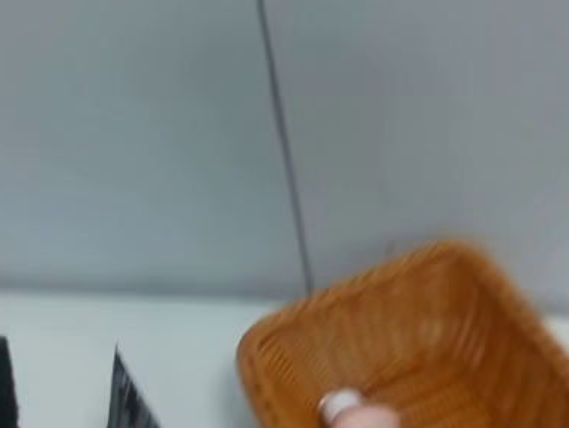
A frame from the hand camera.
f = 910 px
Which one's nearer, point [221, 346] or point [128, 128]? Return JSON.
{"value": "point [128, 128]"}
Tell me the distance from the viewpoint to point [284, 352]. (in cm) Return JSON.
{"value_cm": 62.5}
Camera distance of point [77, 358]? (in cm) Return JSON.
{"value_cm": 75.7}
